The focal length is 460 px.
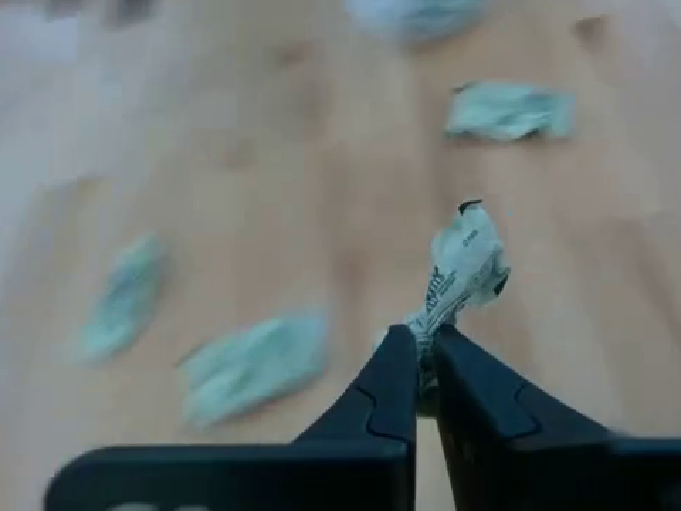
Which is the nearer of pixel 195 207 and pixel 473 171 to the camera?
pixel 473 171

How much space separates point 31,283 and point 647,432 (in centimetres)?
28.0

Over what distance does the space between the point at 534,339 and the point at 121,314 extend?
7.02 inches

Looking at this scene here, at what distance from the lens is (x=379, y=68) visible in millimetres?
264

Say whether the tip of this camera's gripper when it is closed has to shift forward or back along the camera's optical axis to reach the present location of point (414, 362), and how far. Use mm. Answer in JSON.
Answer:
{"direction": "back", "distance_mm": 24}

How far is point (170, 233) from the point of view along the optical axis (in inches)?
9.37

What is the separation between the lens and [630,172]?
0.613 ft

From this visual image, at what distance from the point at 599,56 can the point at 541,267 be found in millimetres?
130

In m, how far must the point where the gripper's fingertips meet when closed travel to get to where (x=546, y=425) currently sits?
0.050

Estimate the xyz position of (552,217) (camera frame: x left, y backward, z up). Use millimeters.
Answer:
(-89, -186, 16)

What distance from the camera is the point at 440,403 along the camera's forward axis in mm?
90

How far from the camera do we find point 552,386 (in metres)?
0.152

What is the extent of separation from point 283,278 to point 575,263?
4.78 inches

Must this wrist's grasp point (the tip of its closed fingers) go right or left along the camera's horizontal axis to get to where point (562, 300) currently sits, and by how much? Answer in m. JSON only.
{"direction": "right", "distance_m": 0.065}

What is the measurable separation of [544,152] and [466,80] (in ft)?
0.214

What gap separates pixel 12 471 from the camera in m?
0.191

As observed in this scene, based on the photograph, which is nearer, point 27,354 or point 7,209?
point 27,354

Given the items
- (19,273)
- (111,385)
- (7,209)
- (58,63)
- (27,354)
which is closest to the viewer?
(111,385)

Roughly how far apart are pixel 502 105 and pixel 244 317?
158mm

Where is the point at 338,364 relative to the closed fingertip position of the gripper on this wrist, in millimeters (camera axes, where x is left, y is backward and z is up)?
(19, -70, -22)

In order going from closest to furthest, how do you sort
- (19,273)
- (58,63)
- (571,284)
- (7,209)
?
(571,284), (19,273), (7,209), (58,63)

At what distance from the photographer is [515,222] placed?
0.621ft

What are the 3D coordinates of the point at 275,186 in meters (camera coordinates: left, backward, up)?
(0.032, -0.236, 0.035)

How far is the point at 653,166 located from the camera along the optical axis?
0.609 ft

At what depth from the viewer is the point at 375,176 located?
0.730ft

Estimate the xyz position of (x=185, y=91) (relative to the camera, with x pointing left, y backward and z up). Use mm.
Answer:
(98, -300, 104)

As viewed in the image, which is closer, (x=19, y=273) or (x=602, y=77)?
(x=602, y=77)
